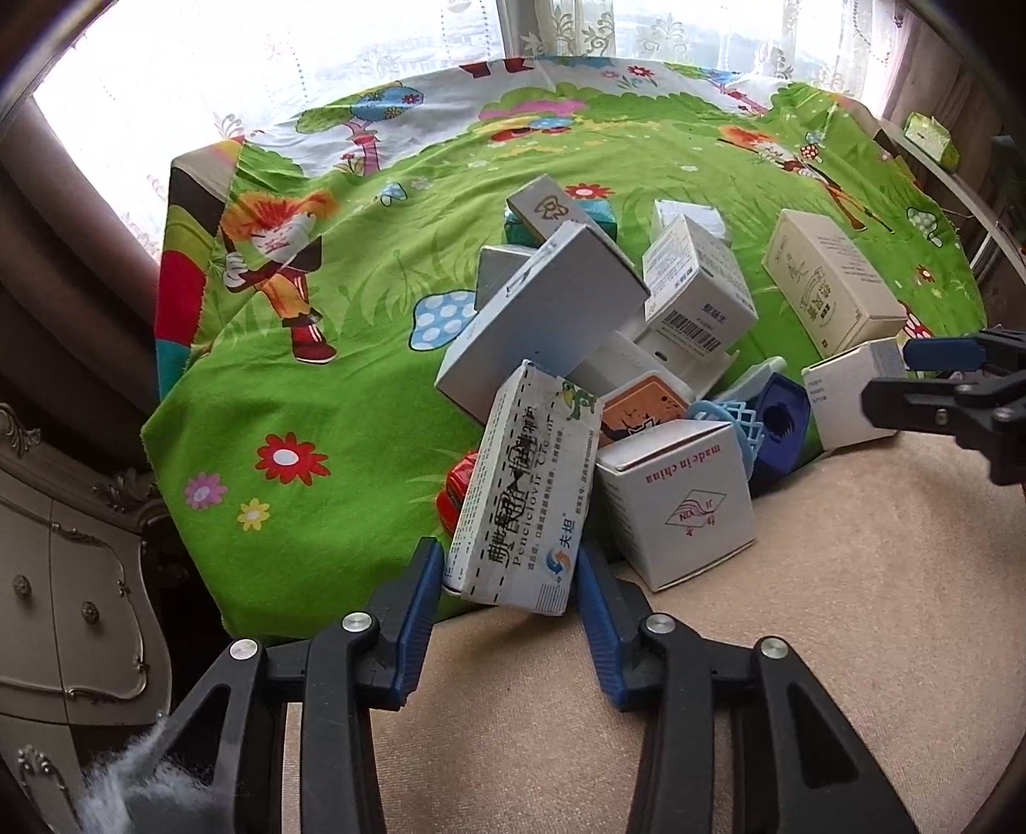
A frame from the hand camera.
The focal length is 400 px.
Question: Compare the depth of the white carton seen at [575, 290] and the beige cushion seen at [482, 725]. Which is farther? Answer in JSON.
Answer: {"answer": "white carton"}

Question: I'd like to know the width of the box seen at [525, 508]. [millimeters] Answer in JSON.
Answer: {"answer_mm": 36}

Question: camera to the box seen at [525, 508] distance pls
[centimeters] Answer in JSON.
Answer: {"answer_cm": 11.0}

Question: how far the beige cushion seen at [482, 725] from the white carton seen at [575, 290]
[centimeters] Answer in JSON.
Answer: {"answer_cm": 13.8}

